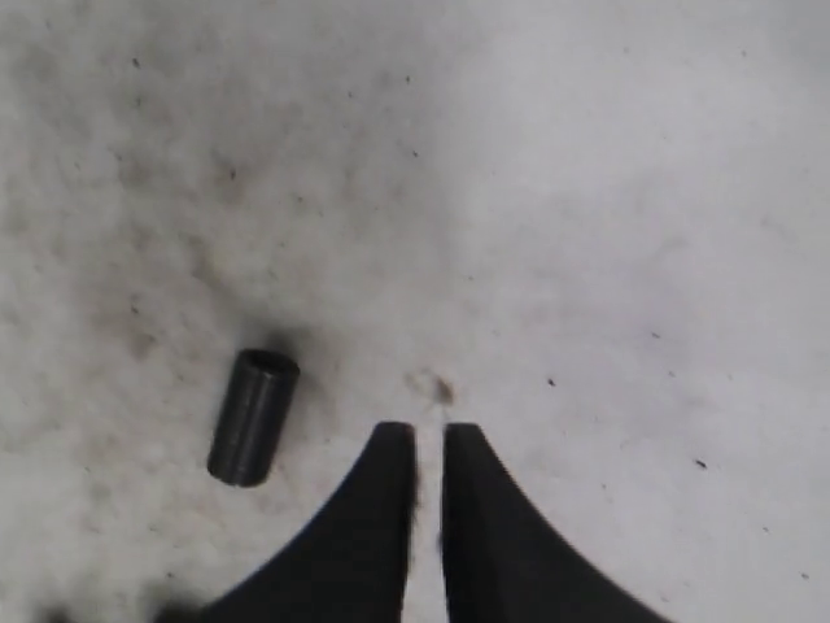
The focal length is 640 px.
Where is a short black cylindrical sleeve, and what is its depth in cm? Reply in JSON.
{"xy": [254, 415], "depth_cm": 17.6}
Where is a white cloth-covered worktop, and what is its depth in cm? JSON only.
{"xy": [610, 196], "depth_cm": 17.6}
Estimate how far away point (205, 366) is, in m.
0.190
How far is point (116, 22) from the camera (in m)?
0.175
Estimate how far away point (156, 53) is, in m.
0.176
